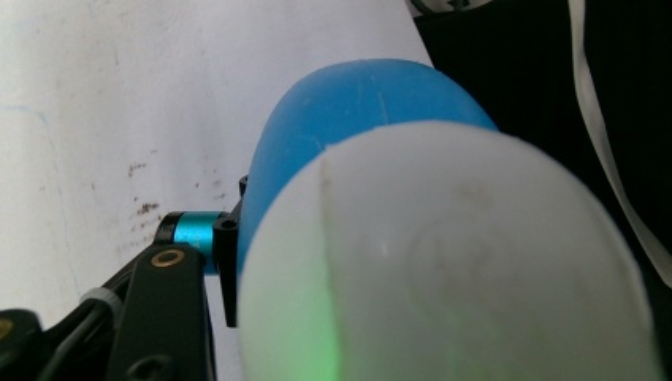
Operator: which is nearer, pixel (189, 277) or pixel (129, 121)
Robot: pixel (189, 277)
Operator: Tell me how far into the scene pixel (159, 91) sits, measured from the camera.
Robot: about 0.270m
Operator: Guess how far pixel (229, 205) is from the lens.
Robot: about 0.248m
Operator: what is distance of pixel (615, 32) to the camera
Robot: about 0.258m
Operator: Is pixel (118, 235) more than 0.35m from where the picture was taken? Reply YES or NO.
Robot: NO
